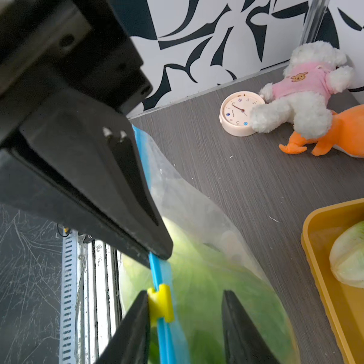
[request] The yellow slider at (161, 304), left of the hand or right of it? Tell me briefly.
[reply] left
